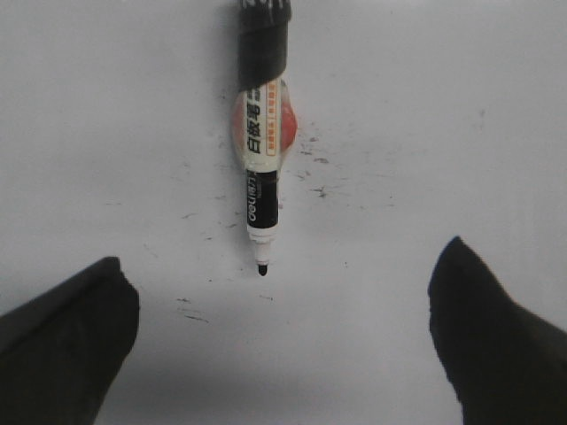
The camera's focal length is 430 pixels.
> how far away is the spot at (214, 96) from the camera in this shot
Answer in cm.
~20.2 centimetres.
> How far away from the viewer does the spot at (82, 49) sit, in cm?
~19.7 centimetres.
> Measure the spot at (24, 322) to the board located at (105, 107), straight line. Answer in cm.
~15.3 centimetres.
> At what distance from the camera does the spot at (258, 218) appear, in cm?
~19.5 centimetres.
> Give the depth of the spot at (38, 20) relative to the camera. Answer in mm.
~194 millimetres.
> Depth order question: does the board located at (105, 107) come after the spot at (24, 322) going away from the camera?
Yes.
